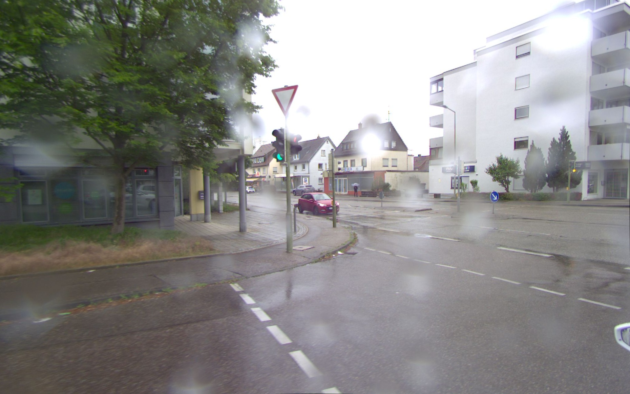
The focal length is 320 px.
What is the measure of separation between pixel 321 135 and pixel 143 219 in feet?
187

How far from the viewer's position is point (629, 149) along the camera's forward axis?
26.5 meters

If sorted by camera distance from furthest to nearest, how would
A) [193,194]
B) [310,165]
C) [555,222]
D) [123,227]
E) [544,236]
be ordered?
[310,165] > [193,194] > [555,222] > [544,236] > [123,227]

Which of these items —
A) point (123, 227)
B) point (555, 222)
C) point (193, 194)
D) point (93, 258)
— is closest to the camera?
point (93, 258)

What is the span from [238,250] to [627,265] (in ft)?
29.6

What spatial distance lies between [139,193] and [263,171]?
66557mm

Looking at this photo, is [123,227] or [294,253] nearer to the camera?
[294,253]

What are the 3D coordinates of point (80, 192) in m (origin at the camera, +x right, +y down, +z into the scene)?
(-7.41, -0.20, 10.09)

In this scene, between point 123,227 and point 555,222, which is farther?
point 555,222

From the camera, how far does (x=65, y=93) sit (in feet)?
19.4

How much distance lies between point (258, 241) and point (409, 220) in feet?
30.0

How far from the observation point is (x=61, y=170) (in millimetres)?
10020

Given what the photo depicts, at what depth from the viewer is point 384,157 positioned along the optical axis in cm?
4979

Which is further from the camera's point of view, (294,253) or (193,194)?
(193,194)

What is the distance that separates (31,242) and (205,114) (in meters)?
4.60

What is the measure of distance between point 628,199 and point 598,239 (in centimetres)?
1976

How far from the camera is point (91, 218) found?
10.2 m

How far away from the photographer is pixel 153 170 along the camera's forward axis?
11.1 m

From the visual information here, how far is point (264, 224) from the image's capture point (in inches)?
587

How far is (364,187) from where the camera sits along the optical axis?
4663 centimetres

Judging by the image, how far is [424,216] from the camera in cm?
1752

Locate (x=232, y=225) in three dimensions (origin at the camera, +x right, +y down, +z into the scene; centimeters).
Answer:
(-379, 110, 1444)

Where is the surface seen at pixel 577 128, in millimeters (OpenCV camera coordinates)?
(21598, -5639, 26815)
